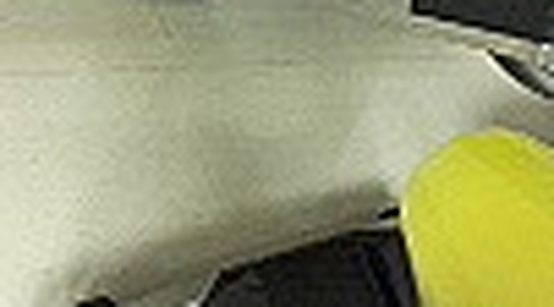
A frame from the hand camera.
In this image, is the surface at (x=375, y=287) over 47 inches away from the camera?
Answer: Nope.
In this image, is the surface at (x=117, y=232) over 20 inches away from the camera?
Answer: Yep.
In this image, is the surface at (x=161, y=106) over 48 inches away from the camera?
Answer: Nope.
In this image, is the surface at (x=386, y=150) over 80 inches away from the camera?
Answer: Nope.
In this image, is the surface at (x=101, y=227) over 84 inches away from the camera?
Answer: Nope.
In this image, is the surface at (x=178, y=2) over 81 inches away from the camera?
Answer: Nope.
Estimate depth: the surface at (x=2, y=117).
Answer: The surface at (x=2, y=117) is at a depth of 33.8 inches.
